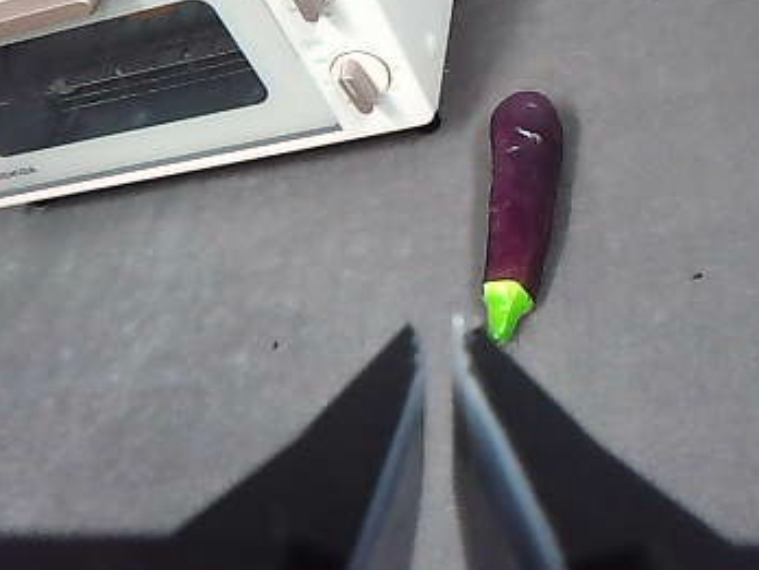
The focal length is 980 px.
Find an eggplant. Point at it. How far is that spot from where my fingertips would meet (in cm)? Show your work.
Where the fingertips would meet: at (448, 347), depth ~ 13.4 cm
Eggplant: at (520, 186), depth ~ 55.1 cm
Forward = object depth - fingertip depth = 55.1 - 13.4 = 41.7 cm
Right of the fingertips ~ 4.0 cm
Down from the fingertips ~ -1.0 cm
Total distance = sqrt(forward**2 + right**2 + down**2) = sqrt(41.7**2 + 4.0**2 + (-1.0)**2) = 41.9 cm
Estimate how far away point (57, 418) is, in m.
0.599
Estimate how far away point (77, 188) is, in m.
0.705
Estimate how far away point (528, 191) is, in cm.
55.0
